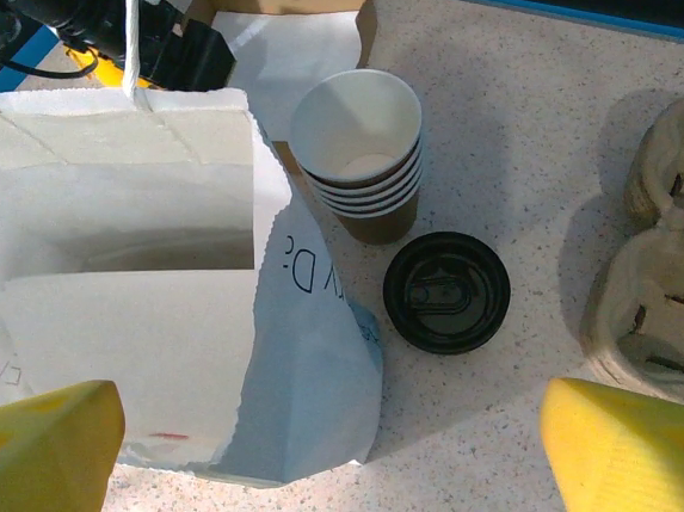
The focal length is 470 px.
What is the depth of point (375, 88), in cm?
32.2
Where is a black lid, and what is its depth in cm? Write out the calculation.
Pixel: (447, 282)
Edges: (390, 265), (501, 320)
Apparent size = √((501 - 390)² + (320 - 265)²) = 124 px
Actual size ≈ 8.8 cm
Distance = focal length × actual size / apparent size = 470 × 8.8 / 124 = 33.4 cm
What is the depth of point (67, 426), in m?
0.076
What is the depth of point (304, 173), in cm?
31.1
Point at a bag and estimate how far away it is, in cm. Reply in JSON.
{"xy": [131, 242], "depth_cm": 33.5}
